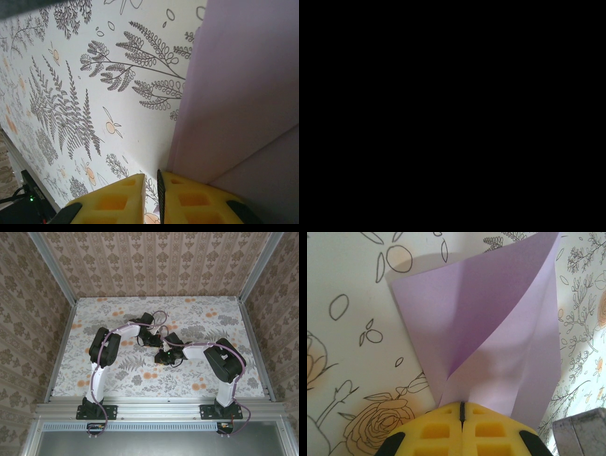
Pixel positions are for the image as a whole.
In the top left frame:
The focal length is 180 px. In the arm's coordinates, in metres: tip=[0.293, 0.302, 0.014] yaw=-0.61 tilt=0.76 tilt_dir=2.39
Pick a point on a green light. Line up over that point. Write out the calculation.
Green light: at (31, 199)
Spot straight below the gripper: (158, 177)
Gap right in the image ~ -0.311 m
Gap up in the image ~ -0.211 m
Image right, in the arm's axes = (cos(yaw), sin(yaw)) = (cos(-0.61), sin(-0.61)) = (0.820, -0.573)
Image up, in the arm's axes = (-sin(yaw), cos(yaw)) = (0.573, 0.820)
Move = gap right * image right + gap up * image up = -0.311 * (0.820, -0.573) + (-0.211) * (0.573, 0.820) = (-0.376, 0.005) m
Goal = tip + move = (0.293, 0.302) + (-0.376, 0.005) = (-0.083, 0.307) m
Length of the move = sqrt((-0.376)**2 + 0.005**2) = 0.376 m
Lined up already (within 0.02 m)? 0.376 >= 0.02, so no
